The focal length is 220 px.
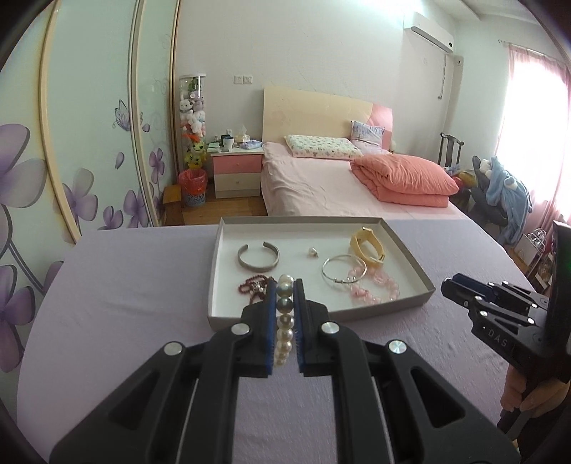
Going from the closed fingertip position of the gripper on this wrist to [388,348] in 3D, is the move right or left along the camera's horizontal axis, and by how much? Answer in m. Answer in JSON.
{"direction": "right", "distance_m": 0.035}

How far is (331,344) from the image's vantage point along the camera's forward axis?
0.222 feet

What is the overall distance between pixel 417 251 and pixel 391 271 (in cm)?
11.6

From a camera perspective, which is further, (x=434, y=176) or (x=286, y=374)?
(x=434, y=176)

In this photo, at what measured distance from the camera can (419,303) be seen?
28.4 centimetres

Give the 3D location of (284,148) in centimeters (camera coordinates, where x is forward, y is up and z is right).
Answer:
(191.3, 77.6, -0.2)

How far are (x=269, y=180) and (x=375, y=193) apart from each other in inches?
30.02

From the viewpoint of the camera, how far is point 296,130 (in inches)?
79.24

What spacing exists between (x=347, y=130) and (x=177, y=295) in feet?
7.626

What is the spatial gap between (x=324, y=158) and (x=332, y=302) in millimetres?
1683

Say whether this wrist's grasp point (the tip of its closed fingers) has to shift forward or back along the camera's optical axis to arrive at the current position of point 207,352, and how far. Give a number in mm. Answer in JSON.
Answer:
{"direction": "back", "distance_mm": 71}

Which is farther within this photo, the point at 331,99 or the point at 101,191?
the point at 331,99

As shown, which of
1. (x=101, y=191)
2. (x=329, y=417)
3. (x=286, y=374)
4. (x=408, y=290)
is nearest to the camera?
(x=329, y=417)

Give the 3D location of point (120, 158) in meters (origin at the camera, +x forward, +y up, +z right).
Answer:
(0.913, 0.416, -0.910)

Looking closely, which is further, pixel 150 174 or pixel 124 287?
pixel 150 174

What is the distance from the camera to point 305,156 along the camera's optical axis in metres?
1.748

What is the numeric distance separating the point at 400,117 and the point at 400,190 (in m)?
1.667

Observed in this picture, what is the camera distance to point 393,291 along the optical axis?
0.302 metres

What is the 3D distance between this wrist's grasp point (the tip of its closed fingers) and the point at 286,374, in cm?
14.4

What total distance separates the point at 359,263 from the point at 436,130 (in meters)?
3.221

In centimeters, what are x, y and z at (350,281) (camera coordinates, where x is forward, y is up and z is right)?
(31.0, -7.2, 9.8)

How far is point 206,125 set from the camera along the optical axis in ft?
6.111

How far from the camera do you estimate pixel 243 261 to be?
0.335 m

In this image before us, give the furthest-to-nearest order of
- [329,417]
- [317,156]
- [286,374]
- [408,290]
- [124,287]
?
[317,156] > [408,290] > [124,287] > [286,374] > [329,417]

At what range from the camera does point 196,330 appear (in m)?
0.240

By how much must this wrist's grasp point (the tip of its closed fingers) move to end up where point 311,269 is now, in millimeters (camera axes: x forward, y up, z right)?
(213, -23, 42)

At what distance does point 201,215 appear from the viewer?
5.725ft
